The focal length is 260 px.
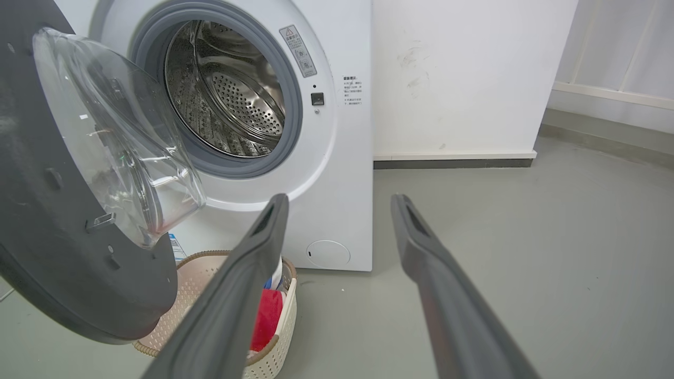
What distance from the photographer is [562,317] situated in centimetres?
57.2

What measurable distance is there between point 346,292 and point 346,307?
0.042 m

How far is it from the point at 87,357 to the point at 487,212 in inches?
46.96

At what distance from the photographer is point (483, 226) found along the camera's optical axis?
0.837 metres

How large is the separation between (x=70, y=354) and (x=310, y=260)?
24.26 inches

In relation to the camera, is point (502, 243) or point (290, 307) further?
point (502, 243)

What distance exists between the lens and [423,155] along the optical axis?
44.20 inches

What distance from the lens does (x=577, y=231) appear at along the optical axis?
2.554 ft

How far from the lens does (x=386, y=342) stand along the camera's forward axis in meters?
0.566

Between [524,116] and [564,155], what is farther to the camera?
[564,155]

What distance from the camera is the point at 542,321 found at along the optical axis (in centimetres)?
57.0

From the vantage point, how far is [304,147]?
1.731 ft

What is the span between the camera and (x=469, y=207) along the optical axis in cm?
92.2

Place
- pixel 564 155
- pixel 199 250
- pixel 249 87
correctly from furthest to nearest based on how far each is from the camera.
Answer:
pixel 564 155 → pixel 249 87 → pixel 199 250

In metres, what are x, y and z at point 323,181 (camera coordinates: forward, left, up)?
(0.543, 0.024, 0.009)

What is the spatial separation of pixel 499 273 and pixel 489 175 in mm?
525

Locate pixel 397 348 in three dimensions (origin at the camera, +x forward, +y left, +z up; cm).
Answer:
(55.5, -13.4, -35.1)

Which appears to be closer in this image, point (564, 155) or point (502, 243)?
point (502, 243)

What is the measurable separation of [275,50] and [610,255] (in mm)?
1004

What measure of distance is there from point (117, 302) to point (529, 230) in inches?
39.06

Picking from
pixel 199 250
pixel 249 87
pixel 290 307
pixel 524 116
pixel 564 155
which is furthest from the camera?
pixel 564 155

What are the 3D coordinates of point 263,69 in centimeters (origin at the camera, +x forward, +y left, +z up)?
(81.3, 22.5, 36.4)

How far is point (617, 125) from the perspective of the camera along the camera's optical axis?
128.8 cm
